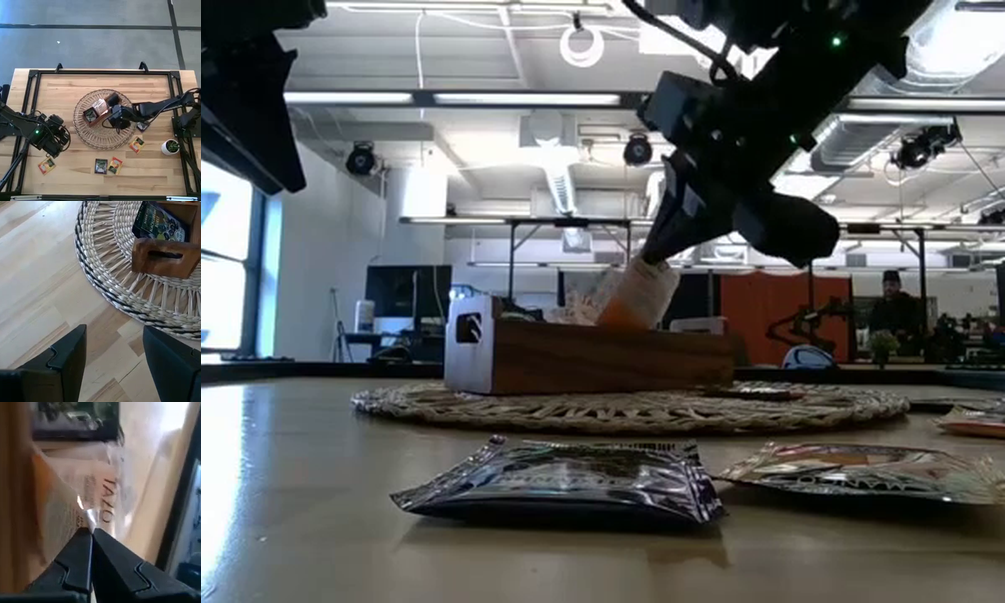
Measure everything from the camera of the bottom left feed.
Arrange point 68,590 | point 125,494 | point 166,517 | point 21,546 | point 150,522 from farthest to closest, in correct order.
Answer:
point 166,517 → point 150,522 → point 125,494 → point 21,546 → point 68,590

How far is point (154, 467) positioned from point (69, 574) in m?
0.346

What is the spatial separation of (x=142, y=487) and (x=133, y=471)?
33mm

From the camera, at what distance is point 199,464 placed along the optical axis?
51.3 cm

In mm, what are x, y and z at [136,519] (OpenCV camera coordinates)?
(48, 23, 360)

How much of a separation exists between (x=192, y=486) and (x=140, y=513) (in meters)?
0.164

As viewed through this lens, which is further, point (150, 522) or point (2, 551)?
point (150, 522)

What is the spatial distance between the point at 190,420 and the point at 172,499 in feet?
0.535

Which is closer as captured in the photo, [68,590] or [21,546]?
[68,590]

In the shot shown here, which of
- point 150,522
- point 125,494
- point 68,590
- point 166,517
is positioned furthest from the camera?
point 166,517

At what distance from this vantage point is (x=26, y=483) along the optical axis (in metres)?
0.179

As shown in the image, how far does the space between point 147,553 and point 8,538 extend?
0.251 m

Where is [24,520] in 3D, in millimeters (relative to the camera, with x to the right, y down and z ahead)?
(-53, 13, 179)

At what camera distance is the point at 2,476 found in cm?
17.6

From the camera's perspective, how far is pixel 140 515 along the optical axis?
1.206 ft

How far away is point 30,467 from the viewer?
0.178 meters

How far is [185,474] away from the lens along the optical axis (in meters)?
0.483

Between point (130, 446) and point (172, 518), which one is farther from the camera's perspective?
point (172, 518)

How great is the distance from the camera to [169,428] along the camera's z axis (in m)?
0.429

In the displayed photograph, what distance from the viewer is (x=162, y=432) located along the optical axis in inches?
16.07

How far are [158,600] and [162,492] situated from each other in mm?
382

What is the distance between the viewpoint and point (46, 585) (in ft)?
0.199

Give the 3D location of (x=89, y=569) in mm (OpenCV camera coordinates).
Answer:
(-3, 18, 72)
